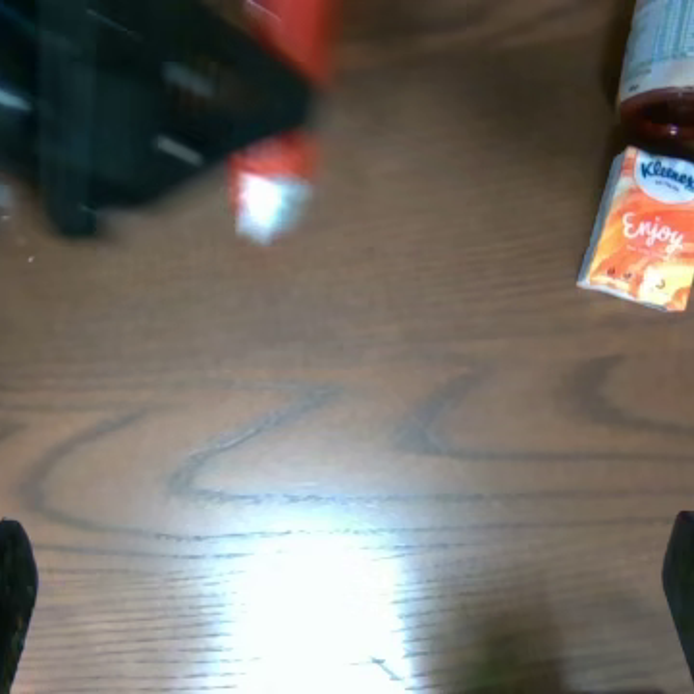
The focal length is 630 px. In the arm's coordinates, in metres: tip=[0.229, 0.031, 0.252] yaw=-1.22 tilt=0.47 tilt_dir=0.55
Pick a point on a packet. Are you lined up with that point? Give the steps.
Packet: pixel (662, 191)
Going straight down, the gripper lands at: (386, 422)
Offset right in the picture: about 0.137 m
Offset up in the picture: about 0.119 m
Picture right, in the arm's axes = (cos(yaw), sin(yaw)) = (cos(-1.22), sin(-1.22)) = (0.344, -0.939)
Picture up, in the arm's axes = (-sin(yaw), cos(yaw)) = (0.939, 0.344)
Move = offset right * picture right + offset up * picture up = 0.137 * (0.344, -0.939) + 0.119 * (0.939, 0.344) = (0.159, -0.088) m
Goal = tip + move = (0.229, 0.031) + (0.159, -0.088) = (0.388, -0.057) m
Length of the move = sqrt(0.159^2 + (-0.088)^2) = 0.182 m
Lined up (within 0.02 m)? 0.182 >= 0.02, so no
